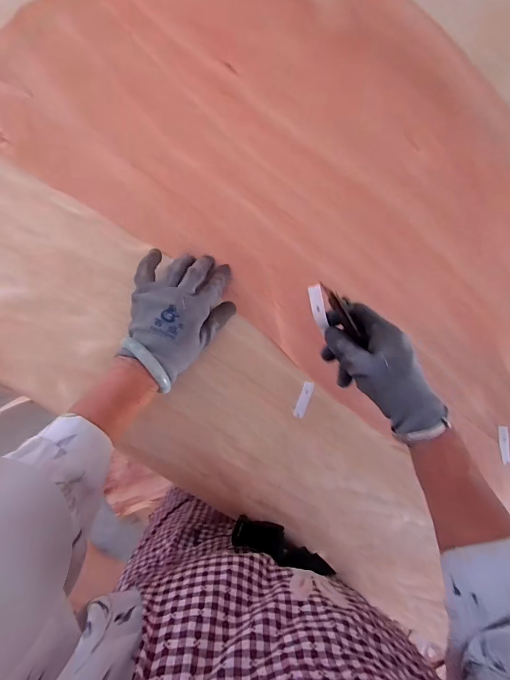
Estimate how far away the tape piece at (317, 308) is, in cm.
36.6
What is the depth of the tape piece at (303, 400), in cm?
45.2
